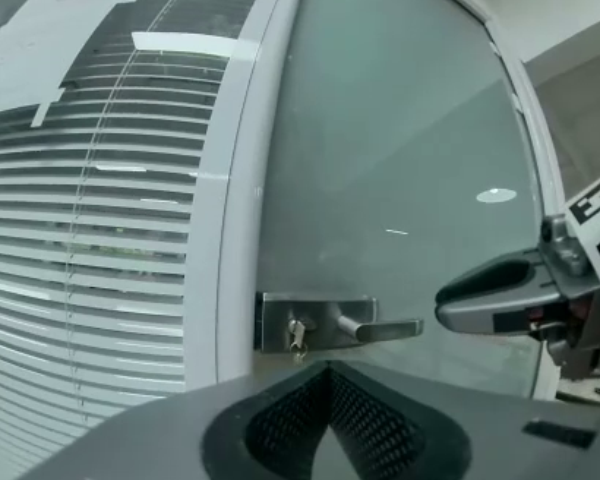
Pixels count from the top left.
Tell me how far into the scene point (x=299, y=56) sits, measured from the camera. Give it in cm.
Roughly 31.5 cm
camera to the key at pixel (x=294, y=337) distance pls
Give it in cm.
Roughly 25.1 cm
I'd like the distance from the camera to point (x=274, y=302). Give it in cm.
Roughly 25.1 cm
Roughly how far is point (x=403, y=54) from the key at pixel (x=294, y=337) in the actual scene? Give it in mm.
Roughly 600 mm
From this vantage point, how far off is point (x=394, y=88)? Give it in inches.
Roughly 14.2 in
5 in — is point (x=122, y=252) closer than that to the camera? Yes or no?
No
